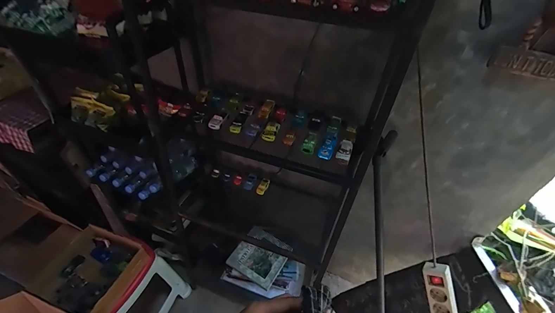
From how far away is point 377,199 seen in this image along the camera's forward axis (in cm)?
79.3

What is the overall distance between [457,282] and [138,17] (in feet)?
4.36

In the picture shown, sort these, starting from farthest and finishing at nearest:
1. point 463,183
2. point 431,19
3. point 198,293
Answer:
point 198,293 > point 463,183 > point 431,19

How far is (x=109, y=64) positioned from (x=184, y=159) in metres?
0.43

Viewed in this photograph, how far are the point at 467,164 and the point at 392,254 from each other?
1.967 ft

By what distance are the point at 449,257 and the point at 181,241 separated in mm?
1182

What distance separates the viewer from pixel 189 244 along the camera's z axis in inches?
52.00

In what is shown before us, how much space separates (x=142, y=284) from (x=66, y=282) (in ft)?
0.83

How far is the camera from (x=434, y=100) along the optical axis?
27.25 inches

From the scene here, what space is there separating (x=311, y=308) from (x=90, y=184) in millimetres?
1167

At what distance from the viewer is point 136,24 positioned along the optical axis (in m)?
0.65

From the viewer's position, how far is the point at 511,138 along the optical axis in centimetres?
68.5

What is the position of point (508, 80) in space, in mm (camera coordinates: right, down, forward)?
(532, -176, 600)

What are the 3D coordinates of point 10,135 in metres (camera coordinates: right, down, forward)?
(-0.935, -0.073, 0.910)

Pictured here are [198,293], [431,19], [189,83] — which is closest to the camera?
[431,19]

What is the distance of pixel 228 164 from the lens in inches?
45.56

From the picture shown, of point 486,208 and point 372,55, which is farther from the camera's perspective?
point 486,208

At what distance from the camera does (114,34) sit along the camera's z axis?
621 millimetres

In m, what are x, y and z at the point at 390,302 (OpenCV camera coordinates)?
(0.487, 0.627, 1.121)

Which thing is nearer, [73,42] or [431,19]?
[431,19]

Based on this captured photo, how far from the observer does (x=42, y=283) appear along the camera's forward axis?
36.02 inches

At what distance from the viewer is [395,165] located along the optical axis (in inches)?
33.73

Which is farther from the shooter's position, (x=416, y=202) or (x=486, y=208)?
(x=416, y=202)
